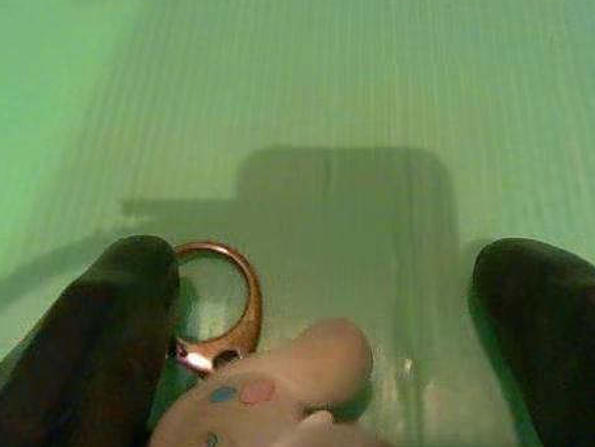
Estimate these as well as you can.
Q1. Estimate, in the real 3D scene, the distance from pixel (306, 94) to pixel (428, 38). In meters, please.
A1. A straight line from pixel (306, 94) to pixel (428, 38) would be 0.034 m long.

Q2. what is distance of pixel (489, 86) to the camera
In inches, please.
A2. Seen from the camera, pixel (489, 86) lies at a depth of 5.0 in.

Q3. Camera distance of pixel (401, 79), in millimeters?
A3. The distance between the lens and pixel (401, 79) is 131 mm.

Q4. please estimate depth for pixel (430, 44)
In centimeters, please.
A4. Seen from the camera, pixel (430, 44) lies at a depth of 13.4 cm.

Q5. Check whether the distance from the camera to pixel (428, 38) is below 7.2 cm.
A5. nope

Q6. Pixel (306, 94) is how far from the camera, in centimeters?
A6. The camera sees pixel (306, 94) at a depth of 13.3 cm.

